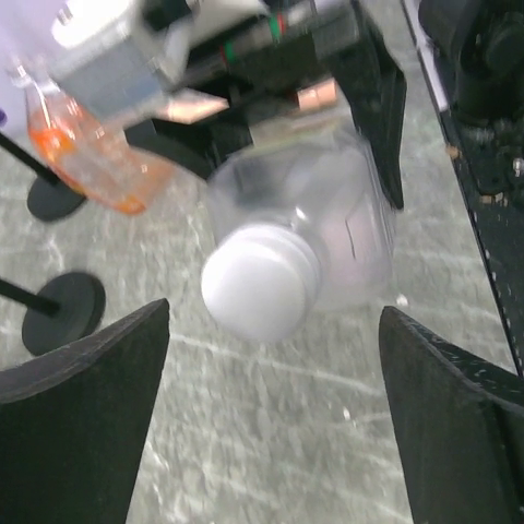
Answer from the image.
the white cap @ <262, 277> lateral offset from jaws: 0.004 metres left.
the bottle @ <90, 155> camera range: 0.443 metres.
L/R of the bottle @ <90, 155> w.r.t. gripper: Left.
